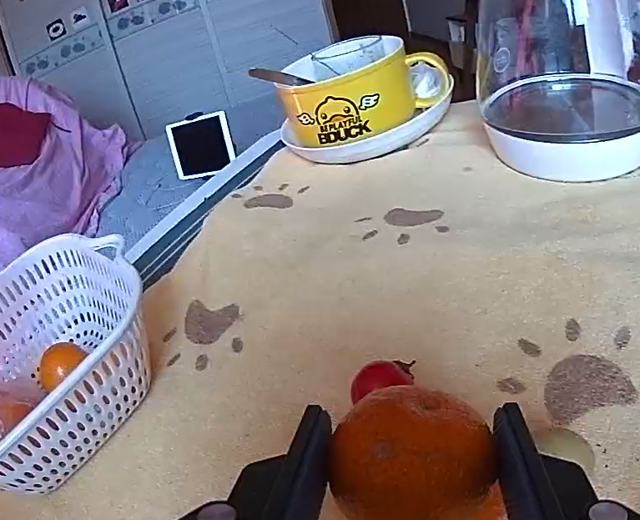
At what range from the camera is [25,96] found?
1.94m

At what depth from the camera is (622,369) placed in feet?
0.67

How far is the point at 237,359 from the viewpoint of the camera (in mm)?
301

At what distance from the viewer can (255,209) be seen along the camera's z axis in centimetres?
43.4

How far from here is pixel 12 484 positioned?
0.22m

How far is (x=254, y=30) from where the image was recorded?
336.0cm

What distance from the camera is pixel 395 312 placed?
0.935 ft

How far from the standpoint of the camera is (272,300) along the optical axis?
1.093 feet

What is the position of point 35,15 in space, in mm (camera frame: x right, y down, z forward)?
(-2167, -1774, 3051)

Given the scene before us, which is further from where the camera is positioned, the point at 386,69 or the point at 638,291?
the point at 386,69

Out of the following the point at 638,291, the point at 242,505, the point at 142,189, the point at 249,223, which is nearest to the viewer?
the point at 242,505

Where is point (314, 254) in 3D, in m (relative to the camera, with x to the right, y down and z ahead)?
(-0.004, -0.004, 0.352)

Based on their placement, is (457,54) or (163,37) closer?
(457,54)

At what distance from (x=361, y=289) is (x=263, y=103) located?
2093 mm

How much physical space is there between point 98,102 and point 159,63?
53.6 centimetres

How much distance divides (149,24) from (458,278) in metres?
3.66

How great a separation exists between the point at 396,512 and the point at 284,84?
425mm

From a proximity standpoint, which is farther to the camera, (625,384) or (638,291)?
(638,291)

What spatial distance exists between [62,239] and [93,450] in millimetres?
152

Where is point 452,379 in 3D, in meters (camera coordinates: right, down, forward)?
(0.063, 0.057, 0.237)

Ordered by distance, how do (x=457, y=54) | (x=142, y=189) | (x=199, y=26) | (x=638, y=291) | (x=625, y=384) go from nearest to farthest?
(x=625, y=384), (x=638, y=291), (x=142, y=189), (x=457, y=54), (x=199, y=26)

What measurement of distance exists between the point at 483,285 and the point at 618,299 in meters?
0.08

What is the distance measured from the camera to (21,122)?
1.81 metres
